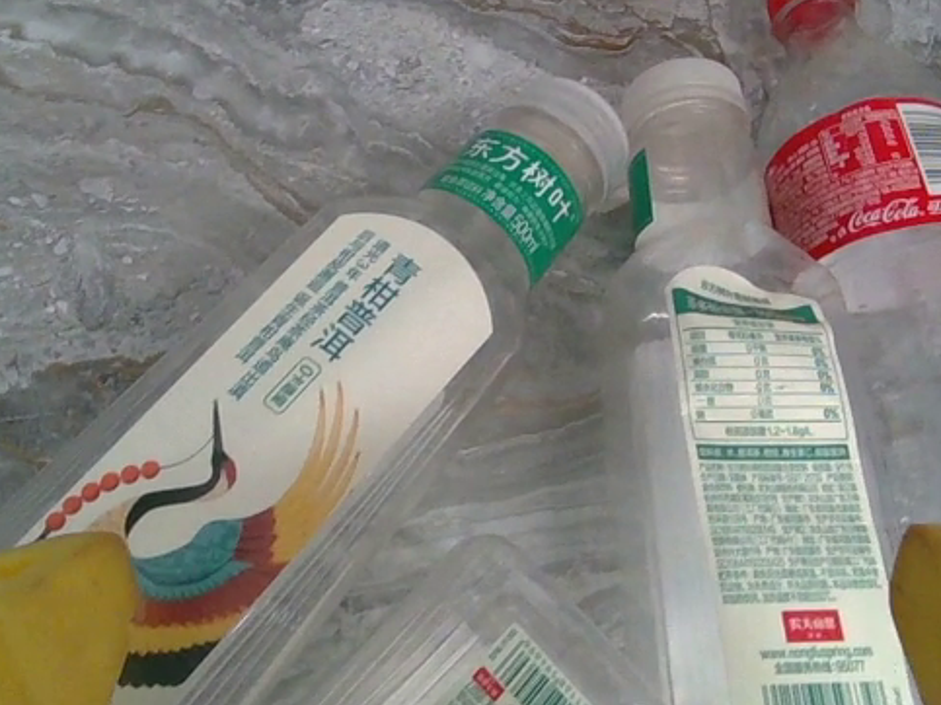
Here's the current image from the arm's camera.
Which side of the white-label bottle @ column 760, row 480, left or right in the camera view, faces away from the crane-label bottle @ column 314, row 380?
Right

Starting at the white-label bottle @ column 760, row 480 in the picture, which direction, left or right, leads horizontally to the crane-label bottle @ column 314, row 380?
Left

